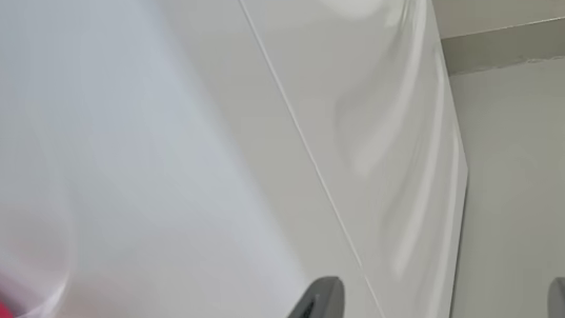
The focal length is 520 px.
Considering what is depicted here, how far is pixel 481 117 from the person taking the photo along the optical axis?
0.863 m

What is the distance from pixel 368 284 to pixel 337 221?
0.191 ft

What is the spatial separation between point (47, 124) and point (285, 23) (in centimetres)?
11.1

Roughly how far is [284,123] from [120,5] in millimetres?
84

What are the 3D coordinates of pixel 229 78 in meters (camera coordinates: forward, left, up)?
(0.227, 0.019, 0.031)

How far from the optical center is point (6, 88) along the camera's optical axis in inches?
10.52

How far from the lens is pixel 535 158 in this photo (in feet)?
2.339

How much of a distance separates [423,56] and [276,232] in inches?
13.94

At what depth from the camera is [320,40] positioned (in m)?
0.307

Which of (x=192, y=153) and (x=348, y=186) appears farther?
(x=348, y=186)

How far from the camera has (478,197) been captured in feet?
2.252

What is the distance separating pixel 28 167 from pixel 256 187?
0.124 metres

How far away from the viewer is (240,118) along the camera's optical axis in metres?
0.230

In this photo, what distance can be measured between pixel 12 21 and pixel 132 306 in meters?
0.164

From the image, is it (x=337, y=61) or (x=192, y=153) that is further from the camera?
(x=337, y=61)

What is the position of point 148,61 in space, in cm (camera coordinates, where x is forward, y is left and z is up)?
(21.2, 4.5, 3.3)

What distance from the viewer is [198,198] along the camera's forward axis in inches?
9.75

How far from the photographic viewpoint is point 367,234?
1.088 ft

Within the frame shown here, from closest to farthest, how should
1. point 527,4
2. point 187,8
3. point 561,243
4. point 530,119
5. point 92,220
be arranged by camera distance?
point 187,8 < point 92,220 < point 561,243 < point 530,119 < point 527,4

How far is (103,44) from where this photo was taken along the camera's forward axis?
214 mm

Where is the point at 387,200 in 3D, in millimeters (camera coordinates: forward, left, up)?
(376, -74, -29)

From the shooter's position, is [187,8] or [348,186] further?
[348,186]

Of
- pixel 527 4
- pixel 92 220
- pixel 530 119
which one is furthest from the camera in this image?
pixel 527 4
